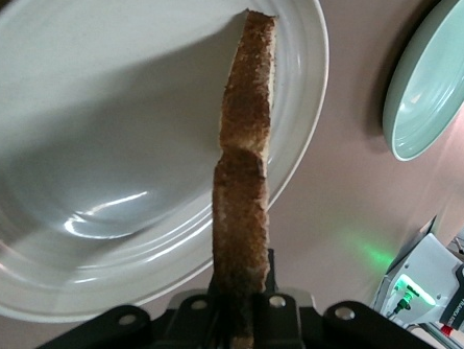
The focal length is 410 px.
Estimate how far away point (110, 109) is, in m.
0.18
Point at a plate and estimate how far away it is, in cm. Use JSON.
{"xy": [78, 109], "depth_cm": 16.5}
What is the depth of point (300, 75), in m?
0.25
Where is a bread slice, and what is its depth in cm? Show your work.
Location: (241, 171)
Edges: (214, 173), (266, 175)
Size in the image = sqrt((266 - 214)^2 + (175 - 173)^2) = 52 px
Actual size ≈ 1.7 cm
Distance from the camera = focal length * actual size / size in the image = 410 * 1.7 / 52 = 13.4 cm
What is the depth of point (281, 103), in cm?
25.5
